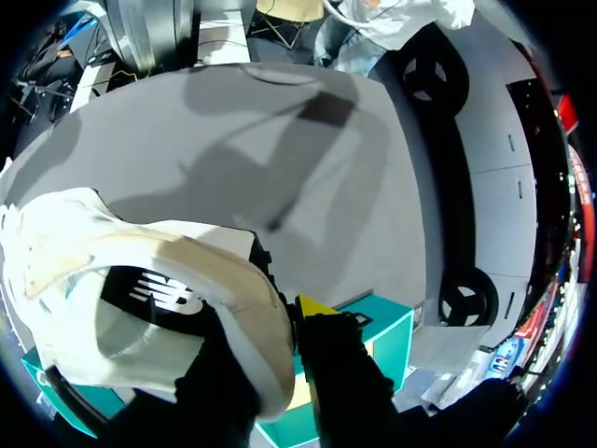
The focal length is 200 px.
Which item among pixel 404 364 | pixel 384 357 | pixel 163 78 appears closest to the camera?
pixel 163 78

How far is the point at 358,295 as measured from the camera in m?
0.440

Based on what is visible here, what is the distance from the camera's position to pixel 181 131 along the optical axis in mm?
306

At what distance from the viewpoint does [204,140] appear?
32.3 centimetres

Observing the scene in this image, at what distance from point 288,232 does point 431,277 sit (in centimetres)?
210.5

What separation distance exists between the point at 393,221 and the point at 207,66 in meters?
0.611

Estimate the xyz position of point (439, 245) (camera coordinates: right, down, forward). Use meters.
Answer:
(1.660, 0.240, 1.771)

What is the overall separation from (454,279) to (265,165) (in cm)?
258.3

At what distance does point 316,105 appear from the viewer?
1.339 ft

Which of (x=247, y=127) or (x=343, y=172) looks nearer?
(x=247, y=127)

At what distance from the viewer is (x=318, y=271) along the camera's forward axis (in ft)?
1.316

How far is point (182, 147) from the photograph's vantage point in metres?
0.308

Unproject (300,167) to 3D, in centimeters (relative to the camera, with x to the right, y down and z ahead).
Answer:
(1.6, -11.4, 39.0)

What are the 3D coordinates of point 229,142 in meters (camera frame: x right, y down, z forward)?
(-0.119, -0.155, 0.340)

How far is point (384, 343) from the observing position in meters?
0.420

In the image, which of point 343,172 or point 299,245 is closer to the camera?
point 299,245

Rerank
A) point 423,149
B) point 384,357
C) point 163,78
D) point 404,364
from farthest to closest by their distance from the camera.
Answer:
1. point 423,149
2. point 384,357
3. point 404,364
4. point 163,78

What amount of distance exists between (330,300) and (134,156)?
1.667ft

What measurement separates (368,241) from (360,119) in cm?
32.4

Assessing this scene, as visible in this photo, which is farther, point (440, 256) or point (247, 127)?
point (440, 256)

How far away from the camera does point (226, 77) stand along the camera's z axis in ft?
1.091

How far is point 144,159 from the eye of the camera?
0.280 metres

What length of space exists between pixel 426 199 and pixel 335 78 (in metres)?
1.777
